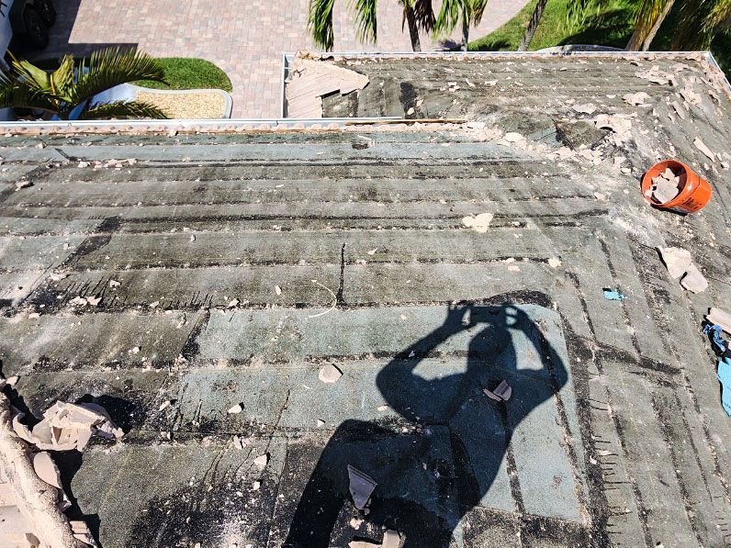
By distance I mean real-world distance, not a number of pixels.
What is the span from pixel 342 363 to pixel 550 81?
207 inches

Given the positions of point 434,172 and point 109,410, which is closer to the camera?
point 109,410

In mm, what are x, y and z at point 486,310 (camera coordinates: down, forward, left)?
(242, 3006, -791)

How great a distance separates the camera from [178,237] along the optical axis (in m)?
3.49

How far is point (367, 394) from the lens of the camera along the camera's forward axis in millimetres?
2583

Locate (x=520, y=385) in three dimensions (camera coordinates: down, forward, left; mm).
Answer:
(649, 2676, -901)

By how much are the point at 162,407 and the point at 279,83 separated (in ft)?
37.0

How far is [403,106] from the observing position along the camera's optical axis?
5.59 metres

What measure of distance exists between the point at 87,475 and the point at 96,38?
14.9 metres

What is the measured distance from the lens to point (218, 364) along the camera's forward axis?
2665 mm

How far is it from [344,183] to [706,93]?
520 centimetres

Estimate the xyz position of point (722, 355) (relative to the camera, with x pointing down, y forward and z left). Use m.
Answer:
(0.57, 3.22, -2.48)

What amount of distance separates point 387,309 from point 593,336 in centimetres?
135

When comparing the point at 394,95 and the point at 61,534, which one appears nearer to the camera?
the point at 61,534

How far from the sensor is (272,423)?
7.99 feet

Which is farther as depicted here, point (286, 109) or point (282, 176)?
point (286, 109)

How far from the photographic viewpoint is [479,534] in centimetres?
217

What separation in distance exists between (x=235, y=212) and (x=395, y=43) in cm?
1163

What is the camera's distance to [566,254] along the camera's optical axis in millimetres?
3441

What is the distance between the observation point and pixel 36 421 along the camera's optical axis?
2409 millimetres

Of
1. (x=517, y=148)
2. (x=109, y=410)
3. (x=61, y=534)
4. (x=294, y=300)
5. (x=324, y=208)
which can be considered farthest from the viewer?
(x=517, y=148)

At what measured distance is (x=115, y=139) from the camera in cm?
474

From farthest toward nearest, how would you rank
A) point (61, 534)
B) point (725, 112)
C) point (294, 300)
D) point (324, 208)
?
point (725, 112) > point (324, 208) > point (294, 300) > point (61, 534)
